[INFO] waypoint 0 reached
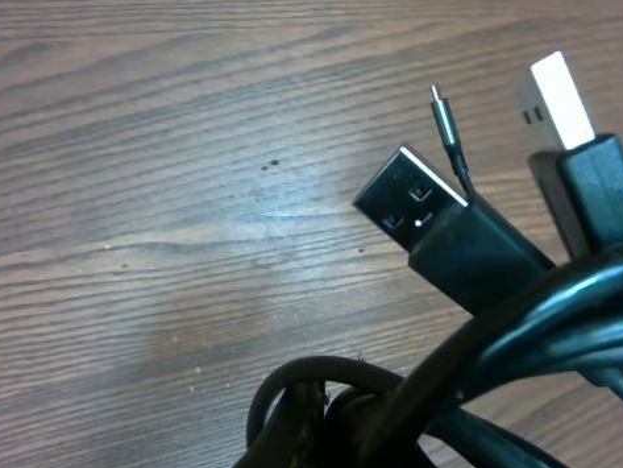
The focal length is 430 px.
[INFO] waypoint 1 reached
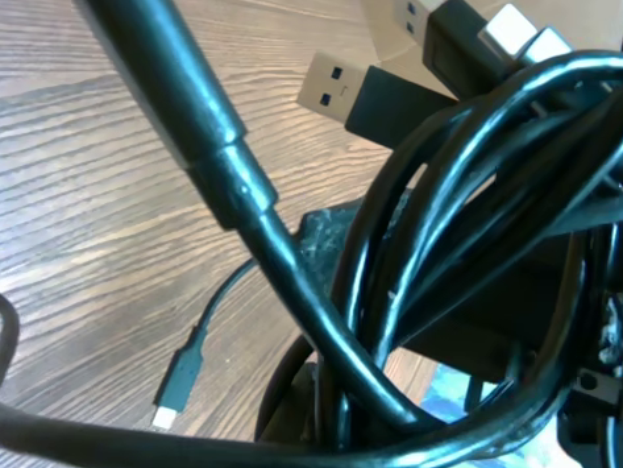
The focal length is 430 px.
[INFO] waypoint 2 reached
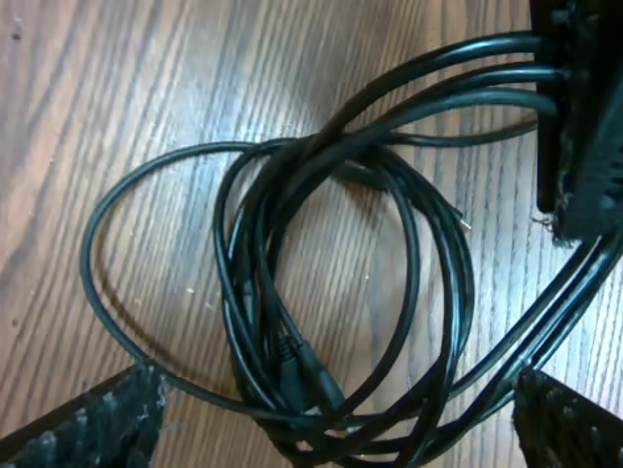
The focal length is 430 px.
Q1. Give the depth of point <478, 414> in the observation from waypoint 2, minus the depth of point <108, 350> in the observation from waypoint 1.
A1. -16.7 centimeters.

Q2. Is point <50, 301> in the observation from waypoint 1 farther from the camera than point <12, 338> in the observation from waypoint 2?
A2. Yes.

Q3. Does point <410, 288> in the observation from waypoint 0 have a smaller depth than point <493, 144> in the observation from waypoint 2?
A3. No.

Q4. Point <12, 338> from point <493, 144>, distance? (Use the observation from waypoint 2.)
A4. 23.5 centimeters.

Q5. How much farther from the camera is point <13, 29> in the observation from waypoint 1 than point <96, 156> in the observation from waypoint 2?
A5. 11.1 centimeters.

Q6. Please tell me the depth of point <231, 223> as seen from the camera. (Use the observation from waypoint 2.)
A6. 19.7 centimeters.

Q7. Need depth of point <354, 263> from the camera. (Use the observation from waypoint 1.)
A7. 7.8 centimeters.

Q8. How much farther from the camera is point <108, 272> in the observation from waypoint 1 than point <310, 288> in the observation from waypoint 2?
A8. 12.4 centimeters.

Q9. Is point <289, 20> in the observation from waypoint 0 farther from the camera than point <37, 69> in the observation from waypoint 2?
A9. Yes.

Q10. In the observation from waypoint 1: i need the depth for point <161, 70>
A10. 4.8 centimeters.

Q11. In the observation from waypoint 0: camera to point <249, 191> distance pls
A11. 27.0 centimeters.

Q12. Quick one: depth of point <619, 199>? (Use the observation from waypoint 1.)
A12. 8.0 centimeters.

